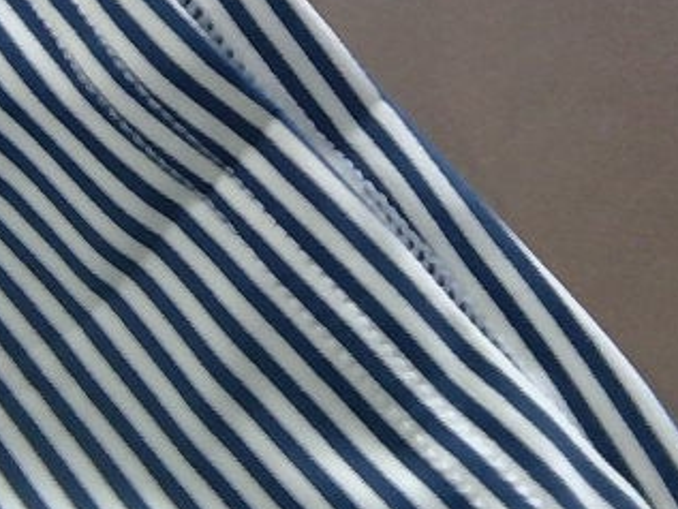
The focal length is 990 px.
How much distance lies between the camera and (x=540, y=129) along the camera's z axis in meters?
0.17

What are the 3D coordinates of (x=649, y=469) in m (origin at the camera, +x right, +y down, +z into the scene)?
(0.047, 0.033, 0.156)

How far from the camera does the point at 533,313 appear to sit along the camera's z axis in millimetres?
162

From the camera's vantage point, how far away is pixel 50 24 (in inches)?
6.72

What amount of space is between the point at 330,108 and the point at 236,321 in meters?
0.04

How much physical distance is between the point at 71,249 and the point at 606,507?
95mm

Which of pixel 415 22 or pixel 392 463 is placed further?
pixel 415 22

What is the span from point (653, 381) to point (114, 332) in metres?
0.09

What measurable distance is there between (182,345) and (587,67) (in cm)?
8.4

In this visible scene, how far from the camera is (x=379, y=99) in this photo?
0.17 m

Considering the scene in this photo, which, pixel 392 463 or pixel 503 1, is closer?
pixel 392 463

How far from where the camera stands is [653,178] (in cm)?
16.8

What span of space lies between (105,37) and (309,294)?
0.06 m

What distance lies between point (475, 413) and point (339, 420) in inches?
0.83

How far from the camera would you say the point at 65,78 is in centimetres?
16.8

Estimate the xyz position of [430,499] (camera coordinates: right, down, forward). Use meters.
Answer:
(0.014, 0.037, 0.153)

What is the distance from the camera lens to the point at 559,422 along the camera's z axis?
0.15 meters

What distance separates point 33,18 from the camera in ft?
0.56

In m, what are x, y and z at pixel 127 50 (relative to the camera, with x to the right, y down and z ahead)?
(-0.037, -0.035, 0.167)

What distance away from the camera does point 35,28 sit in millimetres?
171
